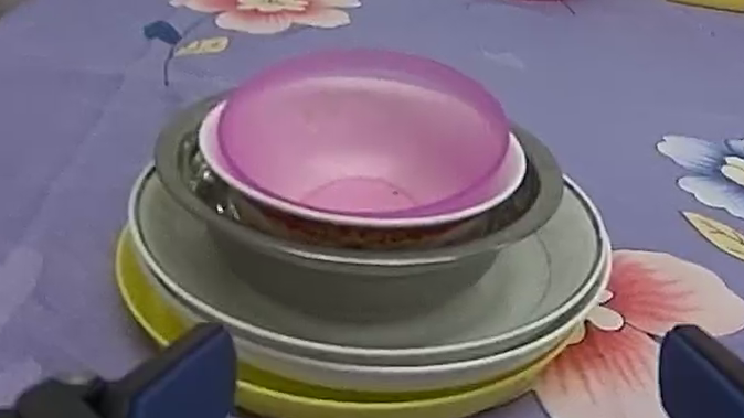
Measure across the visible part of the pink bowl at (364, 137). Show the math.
True size ≈ 10.3 cm
Opposite edges: (214, 132), (510, 138)
Apparent size = sqrt((510 - 214)^2 + (138 - 132)^2) = 296 px
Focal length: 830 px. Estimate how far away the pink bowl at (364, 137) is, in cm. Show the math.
Distance = focal length * true size / apparent size = 830 * 10.3 / 296 = 28.9 cm
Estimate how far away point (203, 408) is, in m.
0.121
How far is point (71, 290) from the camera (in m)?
0.281
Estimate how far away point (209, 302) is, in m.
0.238
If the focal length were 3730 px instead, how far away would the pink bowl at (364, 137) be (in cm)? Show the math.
Distance = focal length * true size / apparent size = 3730 * 10.3 / 296 = 129.8 cm
